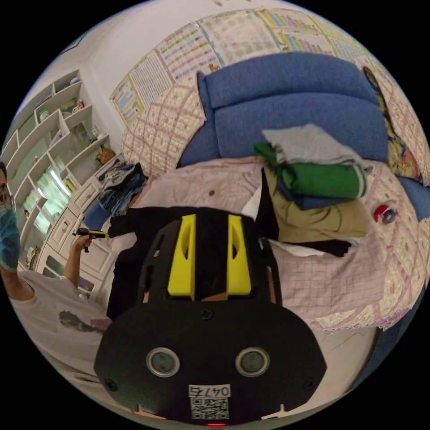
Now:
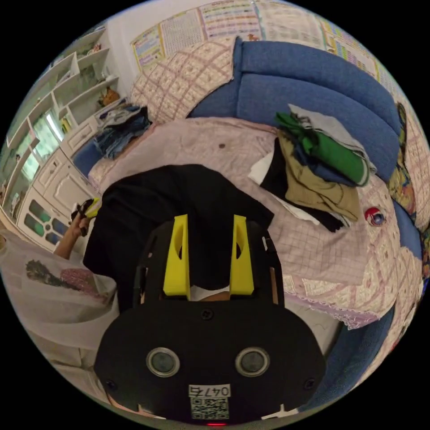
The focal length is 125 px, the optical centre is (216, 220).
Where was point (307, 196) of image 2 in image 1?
[300, 235]
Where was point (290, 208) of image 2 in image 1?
[288, 248]
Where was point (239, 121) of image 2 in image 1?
[224, 160]
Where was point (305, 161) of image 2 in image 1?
[290, 196]
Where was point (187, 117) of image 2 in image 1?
[176, 167]
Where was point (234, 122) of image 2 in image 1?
[220, 162]
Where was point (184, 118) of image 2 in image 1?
[175, 169]
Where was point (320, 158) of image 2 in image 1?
[303, 193]
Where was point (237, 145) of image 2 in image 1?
[225, 189]
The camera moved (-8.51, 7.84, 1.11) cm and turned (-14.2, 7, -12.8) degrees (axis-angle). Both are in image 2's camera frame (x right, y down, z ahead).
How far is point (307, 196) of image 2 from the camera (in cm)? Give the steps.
In image 1: (300, 235)
Lens distortion: too large to triangulate
Depth by eye ≈ 31.1 cm
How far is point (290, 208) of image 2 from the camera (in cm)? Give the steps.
In image 1: (288, 248)
Lens distortion: too large to triangulate
Depth by eye ≈ 37.2 cm
